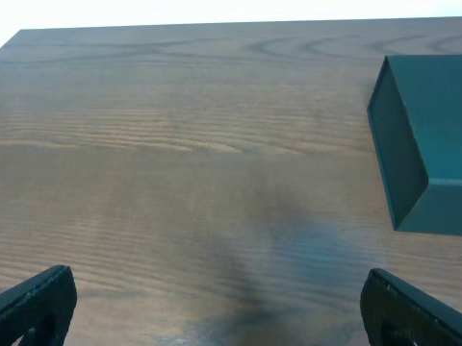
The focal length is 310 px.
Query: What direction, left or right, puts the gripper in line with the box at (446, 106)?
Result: It's right for the box.
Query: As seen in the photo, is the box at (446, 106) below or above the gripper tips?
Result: The box at (446, 106) appears above the gripper tips in the photo.
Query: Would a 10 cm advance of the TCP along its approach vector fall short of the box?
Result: Yes.
